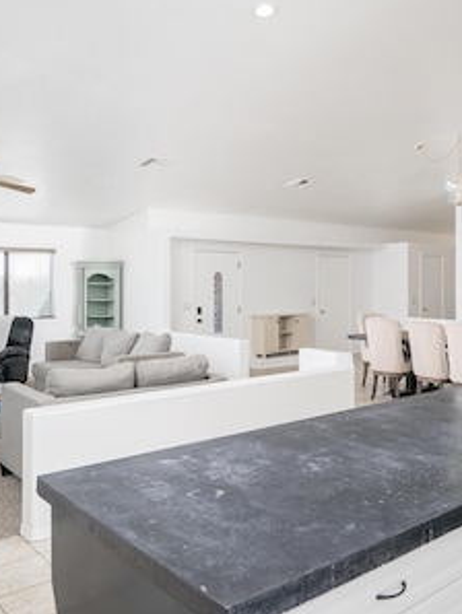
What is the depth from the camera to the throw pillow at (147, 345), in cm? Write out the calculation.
Edges: (129, 351), (170, 346)
Actual span parallel to the image plane ≈ 39.5 cm
Apparent span = √((170 − 129)² + (351 − 346)²) = 41 px
Focal length ≈ 600 px
Depth = focal length × actual span / apparent span = 600 × 39.5 / 41 = 578.0 cm
